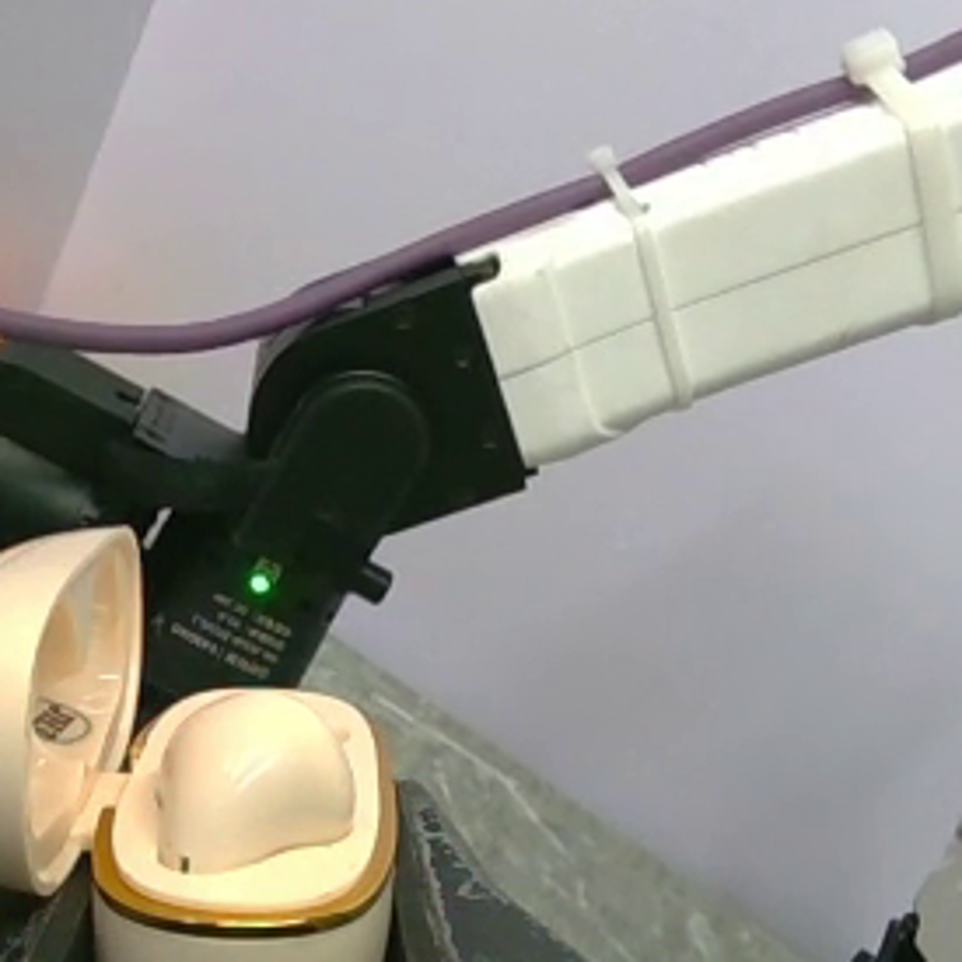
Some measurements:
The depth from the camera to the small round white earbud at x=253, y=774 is 9.8 cm.
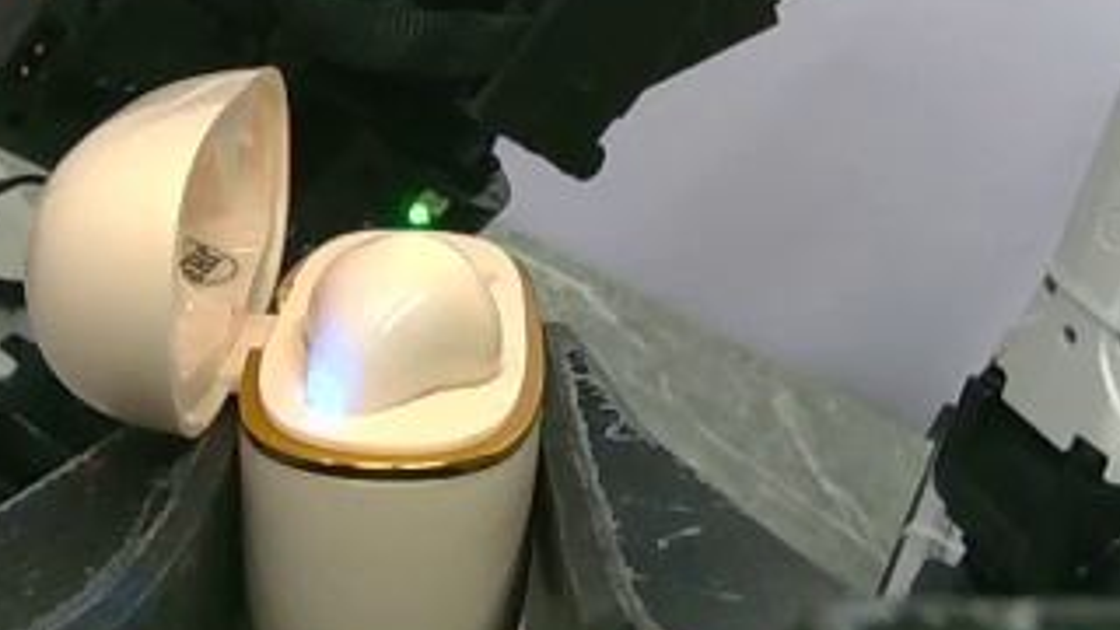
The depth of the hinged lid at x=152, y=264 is 9.5 cm.
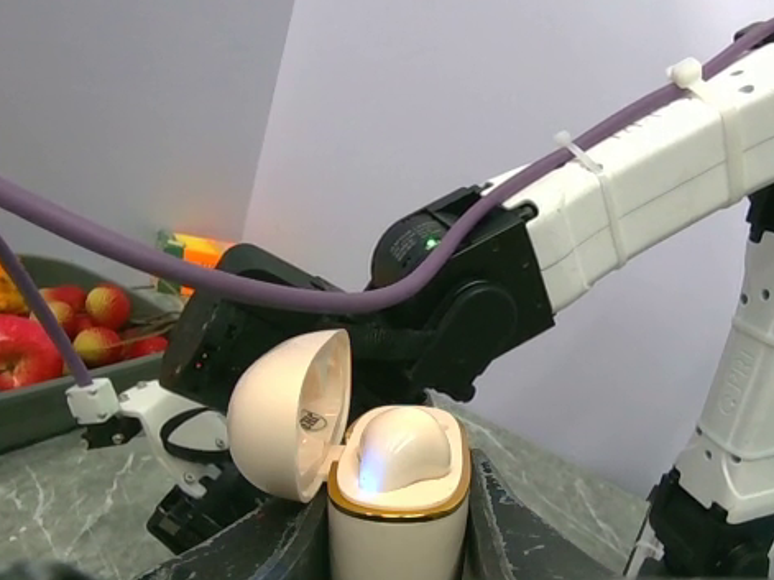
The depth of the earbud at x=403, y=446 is 10.0 cm.
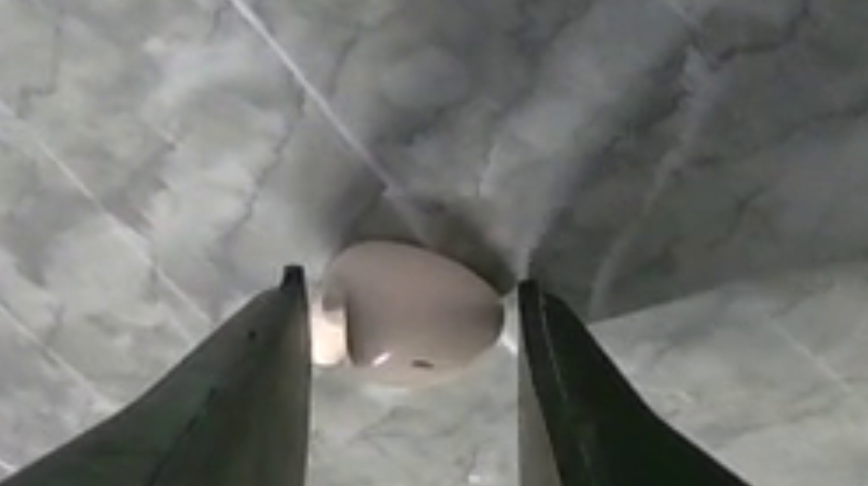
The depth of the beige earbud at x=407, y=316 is 14.8 cm.
